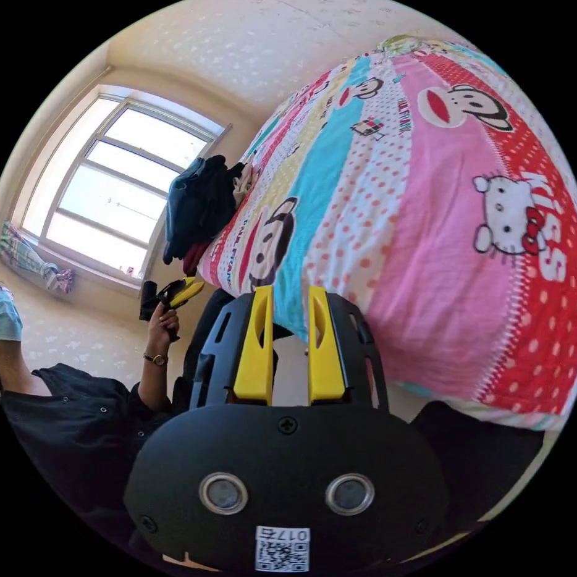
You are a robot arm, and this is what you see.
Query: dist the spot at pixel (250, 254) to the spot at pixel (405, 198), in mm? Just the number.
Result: 262
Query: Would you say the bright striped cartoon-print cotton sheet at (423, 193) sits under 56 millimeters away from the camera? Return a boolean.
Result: False
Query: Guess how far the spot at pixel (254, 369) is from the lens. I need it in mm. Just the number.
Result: 66
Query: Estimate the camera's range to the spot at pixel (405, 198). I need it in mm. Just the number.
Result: 126
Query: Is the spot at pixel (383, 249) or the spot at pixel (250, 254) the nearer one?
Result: spot at pixel (383, 249)
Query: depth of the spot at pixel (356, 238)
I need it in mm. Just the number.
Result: 151
